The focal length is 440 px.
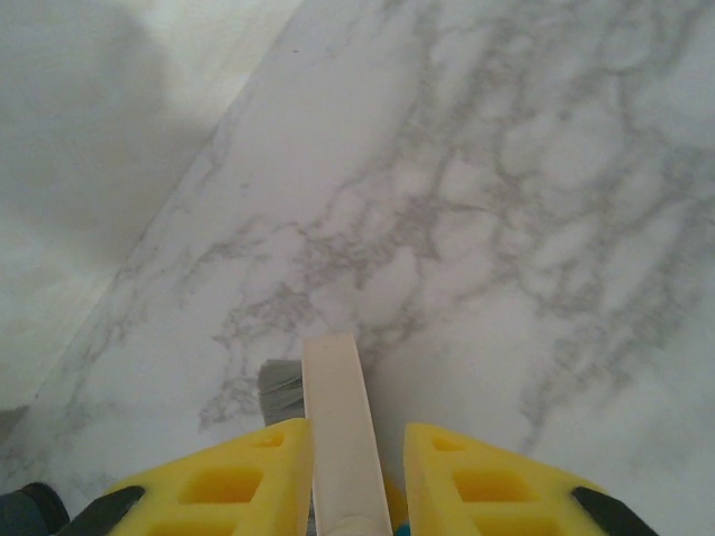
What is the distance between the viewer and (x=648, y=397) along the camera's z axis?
13.4 cm

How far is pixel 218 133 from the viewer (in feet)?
1.013

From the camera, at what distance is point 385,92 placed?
0.220m

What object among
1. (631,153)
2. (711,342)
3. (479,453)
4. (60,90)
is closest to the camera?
(479,453)

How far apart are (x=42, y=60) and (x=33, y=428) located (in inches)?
14.91

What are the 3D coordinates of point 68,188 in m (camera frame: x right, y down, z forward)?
(-0.193, -0.053, 0.293)

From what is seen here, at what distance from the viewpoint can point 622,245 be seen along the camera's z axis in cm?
14.5

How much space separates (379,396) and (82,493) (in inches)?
12.15

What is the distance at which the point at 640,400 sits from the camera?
13.5 centimetres

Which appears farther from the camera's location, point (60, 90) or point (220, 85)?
point (220, 85)

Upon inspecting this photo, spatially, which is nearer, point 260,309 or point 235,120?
point 260,309

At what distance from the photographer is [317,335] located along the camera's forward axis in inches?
8.74

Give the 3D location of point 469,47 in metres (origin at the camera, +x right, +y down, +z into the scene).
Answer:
(0.049, -0.096, 0.193)

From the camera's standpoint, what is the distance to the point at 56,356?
1.376 ft

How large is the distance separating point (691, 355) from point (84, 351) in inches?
17.06

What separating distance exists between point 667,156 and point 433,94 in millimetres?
99

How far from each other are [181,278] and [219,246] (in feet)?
0.150

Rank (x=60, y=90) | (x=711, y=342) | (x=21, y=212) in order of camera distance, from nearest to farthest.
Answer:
(x=711, y=342)
(x=60, y=90)
(x=21, y=212)

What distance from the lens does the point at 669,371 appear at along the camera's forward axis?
0.132 meters

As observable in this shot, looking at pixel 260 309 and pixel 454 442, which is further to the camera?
pixel 260 309

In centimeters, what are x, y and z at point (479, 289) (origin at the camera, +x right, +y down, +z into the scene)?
(4.8, 0.8, 17.3)

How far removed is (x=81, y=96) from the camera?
0.254 meters

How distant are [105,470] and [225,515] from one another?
1.159 feet
